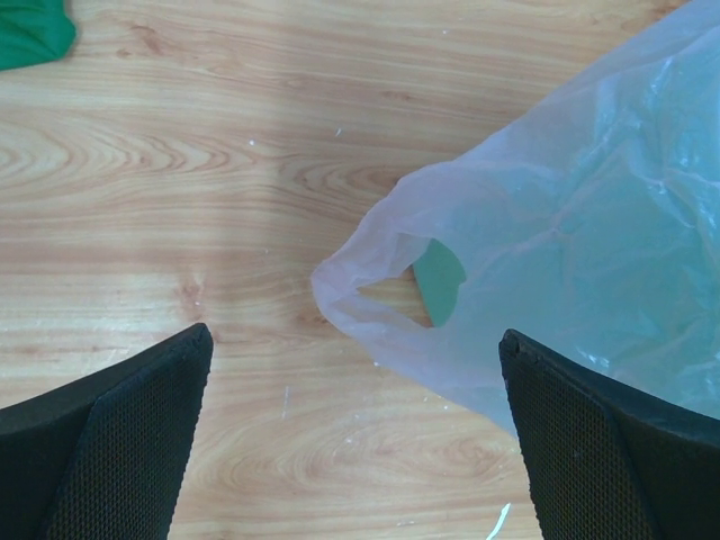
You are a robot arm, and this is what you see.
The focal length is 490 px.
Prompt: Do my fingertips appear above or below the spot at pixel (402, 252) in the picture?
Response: In the picture, the fingertips are below the spot at pixel (402, 252).

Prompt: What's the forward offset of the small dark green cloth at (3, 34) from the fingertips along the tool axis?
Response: Roughly 22 centimeters ahead of the tips.

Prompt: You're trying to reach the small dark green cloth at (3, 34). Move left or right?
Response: It's left for the small dark green cloth at (3, 34).

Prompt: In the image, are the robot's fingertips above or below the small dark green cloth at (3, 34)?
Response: The robot's fingertips appear below the small dark green cloth at (3, 34) in the image.

